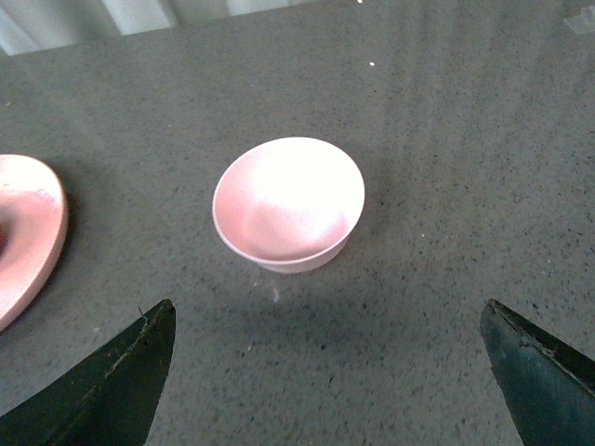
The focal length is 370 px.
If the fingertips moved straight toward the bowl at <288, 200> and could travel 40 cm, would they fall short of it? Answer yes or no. no
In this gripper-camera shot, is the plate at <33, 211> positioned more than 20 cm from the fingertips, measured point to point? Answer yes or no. yes
